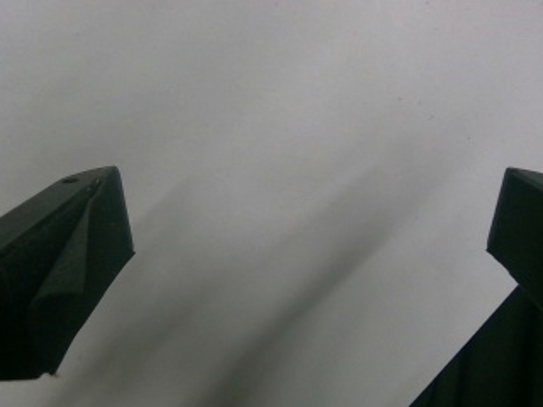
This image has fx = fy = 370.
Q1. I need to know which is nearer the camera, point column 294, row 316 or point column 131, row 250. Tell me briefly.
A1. Going with point column 131, row 250.

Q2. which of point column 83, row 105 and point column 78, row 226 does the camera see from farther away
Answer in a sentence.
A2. Point column 83, row 105 is more distant.

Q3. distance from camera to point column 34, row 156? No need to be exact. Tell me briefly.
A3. 106 mm.

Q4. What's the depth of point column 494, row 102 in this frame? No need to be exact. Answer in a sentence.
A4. It's roughly 128 mm from the lens.

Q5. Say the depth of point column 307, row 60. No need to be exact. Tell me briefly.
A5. Somewhere near 116 mm.

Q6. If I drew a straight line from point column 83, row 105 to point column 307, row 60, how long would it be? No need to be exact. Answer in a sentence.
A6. I get 68 mm.

